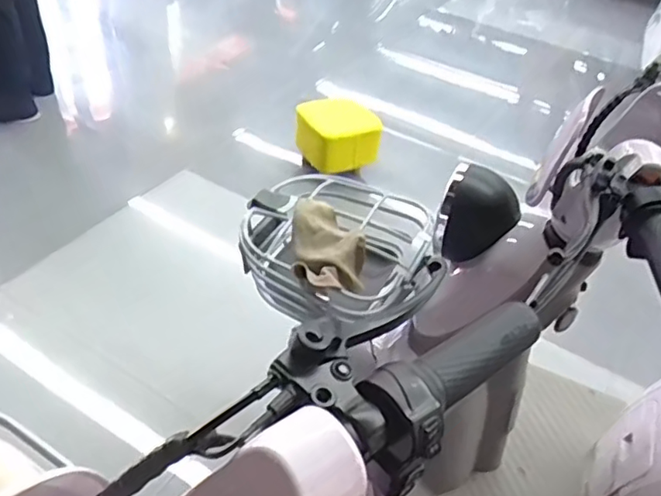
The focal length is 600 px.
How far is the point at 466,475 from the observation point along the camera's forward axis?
1.158 metres

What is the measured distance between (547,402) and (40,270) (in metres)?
1.595

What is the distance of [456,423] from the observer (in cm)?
109.4

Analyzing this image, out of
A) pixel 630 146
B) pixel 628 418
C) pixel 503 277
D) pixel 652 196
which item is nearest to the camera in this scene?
pixel 652 196

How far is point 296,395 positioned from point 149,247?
5.754 ft

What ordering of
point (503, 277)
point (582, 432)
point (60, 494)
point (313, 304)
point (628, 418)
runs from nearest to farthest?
point (60, 494) → point (503, 277) → point (313, 304) → point (628, 418) → point (582, 432)

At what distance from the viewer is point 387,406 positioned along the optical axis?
0.326m

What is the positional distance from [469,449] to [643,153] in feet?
2.259

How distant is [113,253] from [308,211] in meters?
1.167

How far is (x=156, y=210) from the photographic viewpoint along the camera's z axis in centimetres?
200.3

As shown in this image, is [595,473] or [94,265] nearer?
[595,473]

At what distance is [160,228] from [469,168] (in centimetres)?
132.1

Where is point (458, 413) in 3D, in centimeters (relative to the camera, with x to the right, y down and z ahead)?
(23.1, 29.9, 108.4)

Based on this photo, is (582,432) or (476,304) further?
(582,432)

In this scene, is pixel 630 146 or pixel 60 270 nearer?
pixel 630 146

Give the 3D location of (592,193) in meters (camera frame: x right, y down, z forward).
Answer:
(0.254, -0.053, 0.583)

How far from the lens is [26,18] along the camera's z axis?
2424mm

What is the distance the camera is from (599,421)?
1.363m

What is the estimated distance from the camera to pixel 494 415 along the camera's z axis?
1101 mm

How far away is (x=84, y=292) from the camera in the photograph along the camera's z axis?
200.1cm

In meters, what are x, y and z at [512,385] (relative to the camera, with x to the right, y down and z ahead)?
(0.319, 0.241, 1.052)

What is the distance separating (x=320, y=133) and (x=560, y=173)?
1.583 metres

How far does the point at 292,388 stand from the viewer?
332 mm
